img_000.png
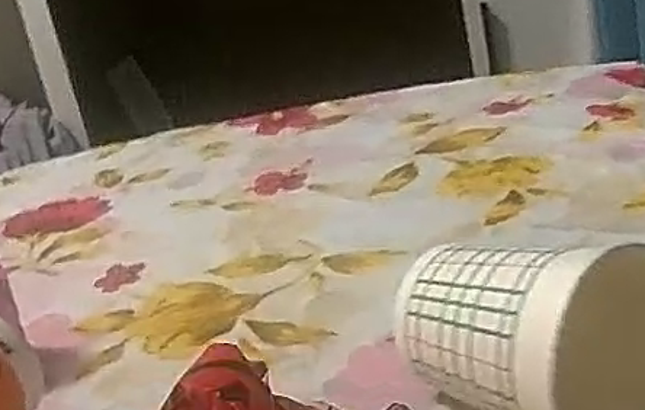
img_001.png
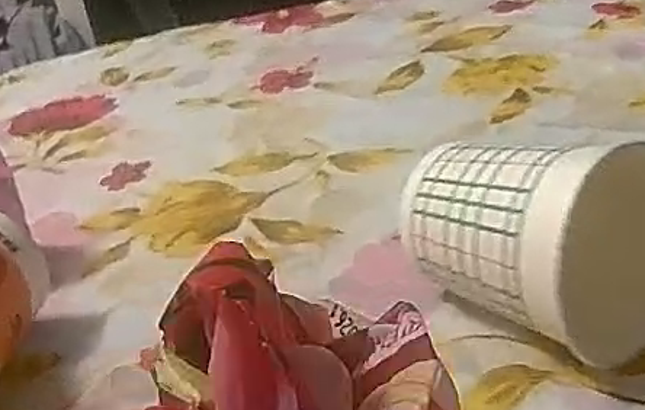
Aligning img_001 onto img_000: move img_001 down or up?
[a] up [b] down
b
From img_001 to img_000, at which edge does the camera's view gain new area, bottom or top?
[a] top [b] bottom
a
